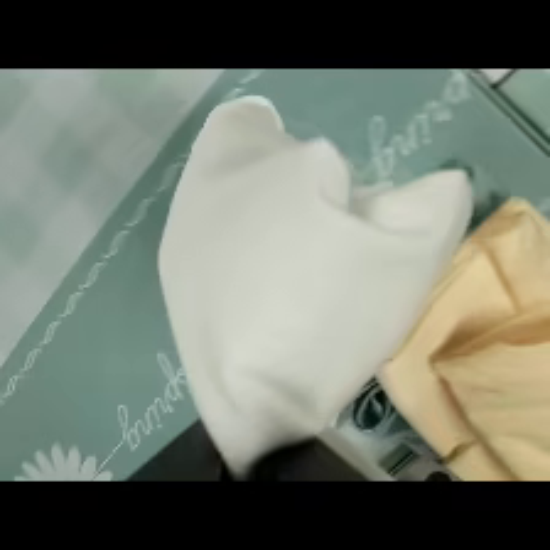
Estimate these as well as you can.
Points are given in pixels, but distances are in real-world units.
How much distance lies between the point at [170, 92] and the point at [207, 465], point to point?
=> That's roughly 14.8 in.
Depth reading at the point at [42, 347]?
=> I'd say 20.6 in.
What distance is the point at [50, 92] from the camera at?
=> The depth is 18.6 in.
